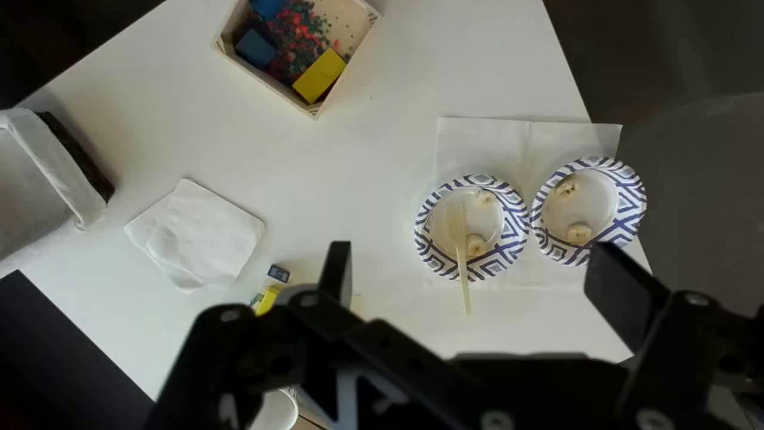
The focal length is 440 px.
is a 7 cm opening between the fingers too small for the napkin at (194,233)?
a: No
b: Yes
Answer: b
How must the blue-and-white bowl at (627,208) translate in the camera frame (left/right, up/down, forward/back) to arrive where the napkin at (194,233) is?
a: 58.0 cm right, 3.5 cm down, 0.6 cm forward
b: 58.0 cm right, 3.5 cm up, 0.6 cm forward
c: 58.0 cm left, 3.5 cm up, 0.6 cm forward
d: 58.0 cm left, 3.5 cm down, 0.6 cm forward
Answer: d
